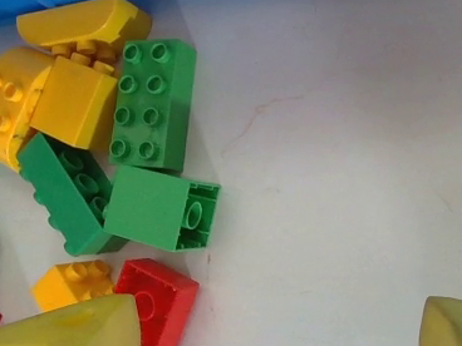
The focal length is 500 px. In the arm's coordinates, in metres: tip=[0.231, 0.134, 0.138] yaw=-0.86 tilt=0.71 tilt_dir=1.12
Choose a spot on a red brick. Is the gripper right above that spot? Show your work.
Red brick: pixel (157, 325)
Going straight down, the gripper lands at: (373, 272)
Offset right in the picture ~ -0.091 m
Offset up in the picture ~ -0.025 m
Picture right, in the arm's axes = (cos(yaw), sin(yaw)) = (cos(-0.86), sin(-0.86)) = (0.652, -0.758)
Picture up, in the arm's axes = (-sin(yaw), cos(yaw)) = (0.758, 0.652)
Move = offset right * picture right + offset up * picture up = -0.091 * (0.652, -0.758) + (-0.025) * (0.758, 0.652) = (-0.078, 0.053) m
New position = tip + move = (0.231, 0.134) + (-0.078, 0.053) = (0.153, 0.187) m
Length of the move = sqrt((-0.078)**2 + 0.053**2) = 0.094 m
Lined up (within 0.02 m)? 0.094 >= 0.02, so no
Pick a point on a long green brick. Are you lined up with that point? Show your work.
Long green brick: pixel (152, 104)
Going straight down, the gripper lands at: (373, 272)
Offset right in the picture ~ -0.101 m
Offset up in the picture ~ 0.076 m
Picture right, in the arm's axes = (cos(yaw), sin(yaw)) = (cos(-0.86), sin(-0.86)) = (0.652, -0.758)
Picture up, in the arm's axes = (-sin(yaw), cos(yaw)) = (0.758, 0.652)
Move = offset right * picture right + offset up * picture up = -0.101 * (0.652, -0.758) + 0.076 * (0.758, 0.652) = (-0.008, 0.126) m
New position = tip + move = (0.231, 0.134) + (-0.008, 0.126) = (0.223, 0.260) m
Length of the move = sqrt((-0.008)**2 + 0.126**2) = 0.126 m
Lined up (within 0.02 m)? 0.126 >= 0.02, so no
